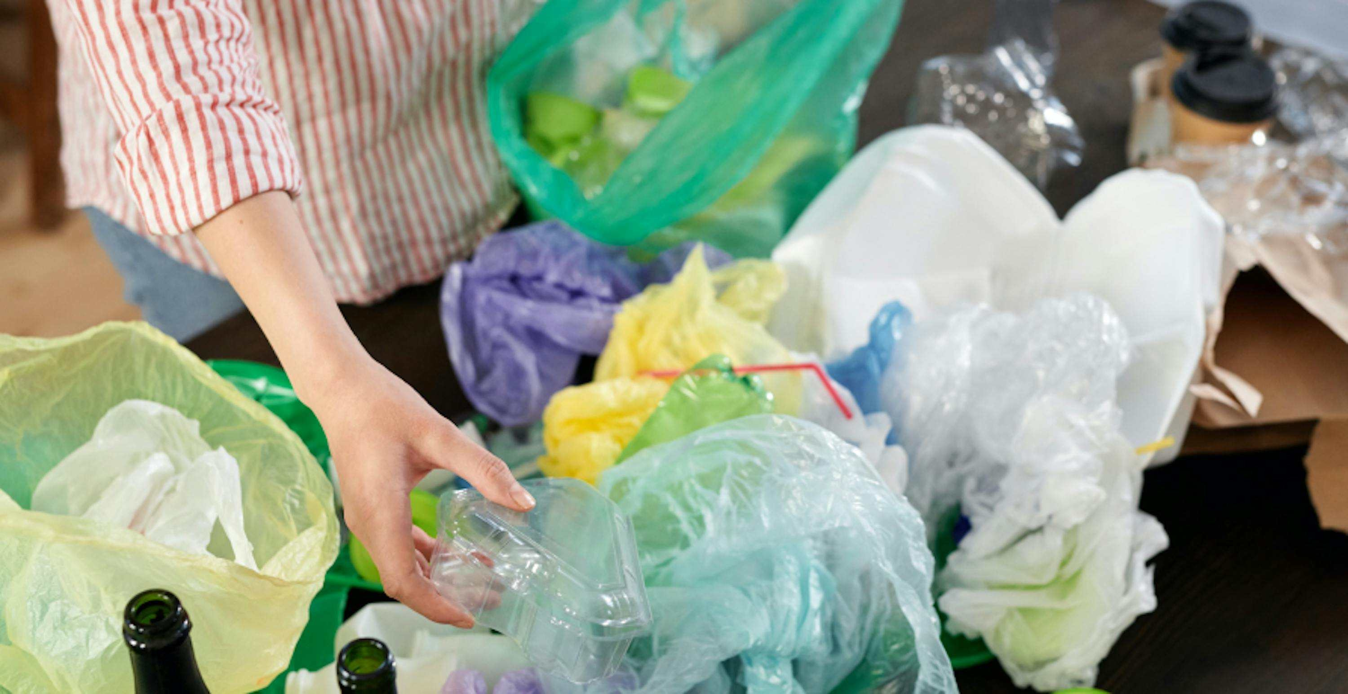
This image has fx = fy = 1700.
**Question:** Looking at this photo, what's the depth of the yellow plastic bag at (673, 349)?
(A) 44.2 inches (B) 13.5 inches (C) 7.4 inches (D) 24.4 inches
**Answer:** (A) 44.2 inches

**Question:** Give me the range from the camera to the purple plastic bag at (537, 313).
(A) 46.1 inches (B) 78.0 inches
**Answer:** (A) 46.1 inches

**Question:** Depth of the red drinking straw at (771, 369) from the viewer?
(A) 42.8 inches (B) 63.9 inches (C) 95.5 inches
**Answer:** (A) 42.8 inches

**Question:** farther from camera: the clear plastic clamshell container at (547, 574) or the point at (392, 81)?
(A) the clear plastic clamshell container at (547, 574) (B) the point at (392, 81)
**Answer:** (B) the point at (392, 81)

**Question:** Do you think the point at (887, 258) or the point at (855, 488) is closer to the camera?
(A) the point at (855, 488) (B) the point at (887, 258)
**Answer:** (A) the point at (855, 488)

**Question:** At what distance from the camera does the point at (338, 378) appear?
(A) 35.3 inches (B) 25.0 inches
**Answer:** (A) 35.3 inches

